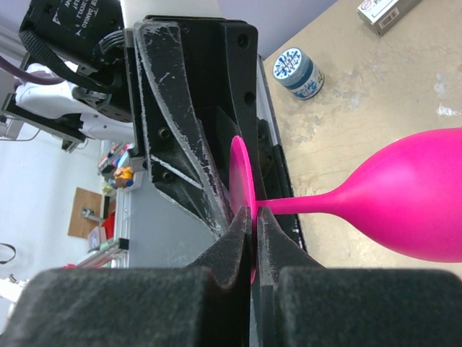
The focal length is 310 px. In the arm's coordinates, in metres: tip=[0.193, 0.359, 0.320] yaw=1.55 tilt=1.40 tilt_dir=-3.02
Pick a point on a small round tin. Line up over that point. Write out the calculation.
Small round tin: pixel (298, 74)
Spot straight below the gripper: (430, 278)
Offset right in the image: about -0.110 m
Offset up in the image: about 0.327 m
Image right, in the arm's axes = (cos(yaw), sin(yaw)) = (cos(1.55), sin(1.55)) = (0.021, 1.000)
Image up, in the arm's axes = (-sin(yaw), cos(yaw)) = (-1.000, 0.021)
Move = offset right * image right + offset up * image up = -0.110 * (0.021, 1.000) + 0.327 * (-1.000, 0.021) = (-0.329, -0.103) m
Goal = tip + move = (0.193, 0.359) + (-0.329, -0.103) = (-0.136, 0.256) m
Distance to move = sqrt((-0.329)^2 + (-0.103)^2) = 0.345 m
Lined up already (within 0.02 m)? 0.345 >= 0.02, so no
